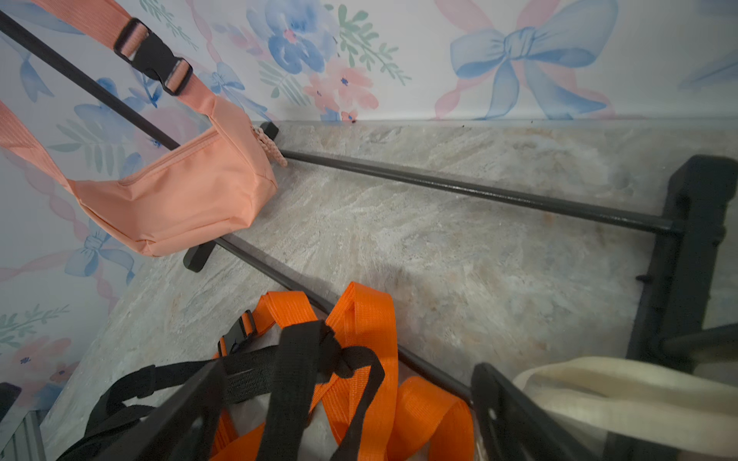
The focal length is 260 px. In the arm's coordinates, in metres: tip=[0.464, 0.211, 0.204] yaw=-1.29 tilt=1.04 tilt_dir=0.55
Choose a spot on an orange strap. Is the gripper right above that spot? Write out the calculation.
Orange strap: at (416, 413)
Going straight down, the gripper lands at: (428, 384)
Gap right in the image ≈ -0.011 m
Gap up in the image ≈ -0.019 m
Image right, in the arm's axes = (cos(yaw), sin(yaw)) = (cos(-1.29), sin(-1.29)) = (0.277, -0.961)
Image up, in the arm's axes = (-sin(yaw), cos(yaw)) = (0.961, 0.277)
Move = gap right × image right + gap up × image up = -0.011 × (0.277, -0.961) + (-0.019) × (0.961, 0.277) = (-0.021, 0.005) m
Goal = tip + move = (0.464, 0.211) + (-0.021, 0.005) = (0.443, 0.216) m
Distance to move = √((-0.021)² + 0.005²) = 0.022 m
Lined up (within 0.02 m)? 0.022 ≥ 0.02, so no
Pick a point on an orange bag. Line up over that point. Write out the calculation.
Orange bag: at (198, 196)
Going straight down, the gripper lands at: (428, 384)
Gap right in the image ≈ -0.312 m
Gap up in the image ≈ 0.240 m
Image right, in the arm's axes = (cos(yaw), sin(yaw)) = (cos(-1.29), sin(-1.29)) = (0.277, -0.961)
Image up, in the arm's axes = (-sin(yaw), cos(yaw)) = (0.961, 0.277)
Move = gap right × image right + gap up × image up = -0.312 × (0.277, -0.961) + 0.240 × (0.961, 0.277) = (0.144, 0.366) m
Goal = tip + move = (0.464, 0.211) + (0.144, 0.366) = (0.608, 0.577) m
Distance to move = √(0.144² + 0.366²) = 0.393 m
Lined up before the move (within 0.02 m)? 0.393 ≥ 0.02, so no
